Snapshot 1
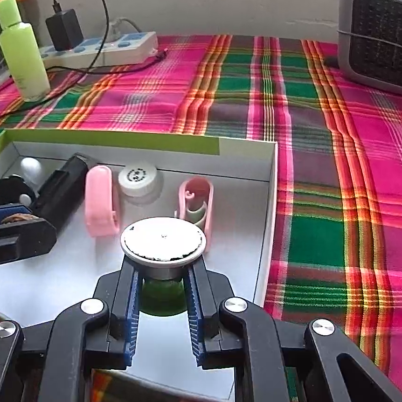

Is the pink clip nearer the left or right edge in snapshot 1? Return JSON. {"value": "left"}
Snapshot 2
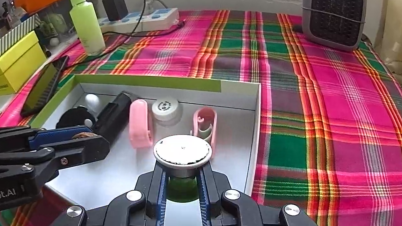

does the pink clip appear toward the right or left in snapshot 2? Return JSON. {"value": "left"}
